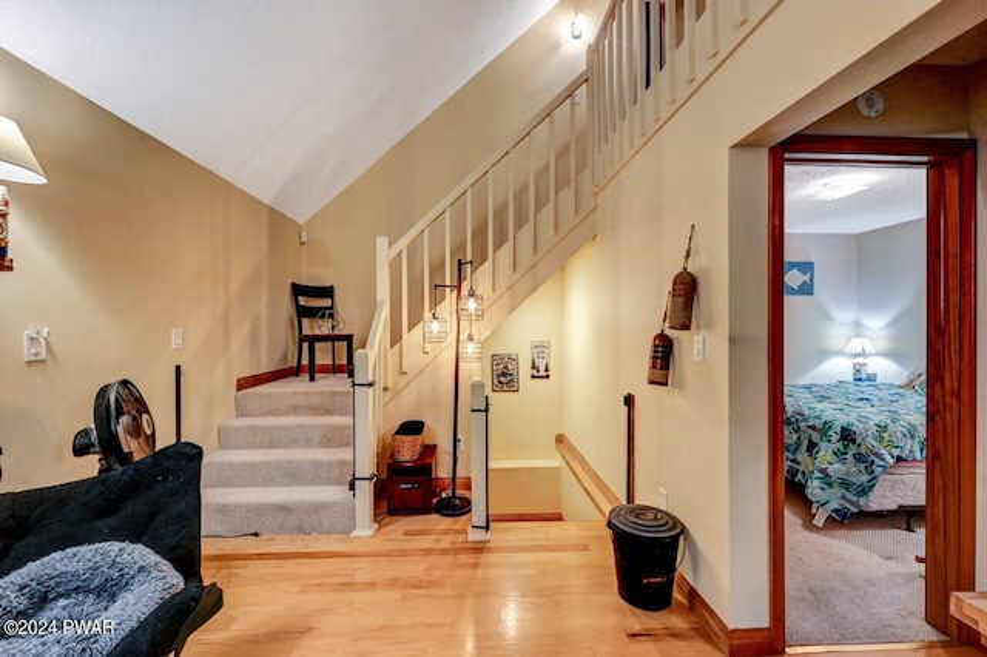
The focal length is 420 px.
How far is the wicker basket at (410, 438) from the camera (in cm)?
291.0
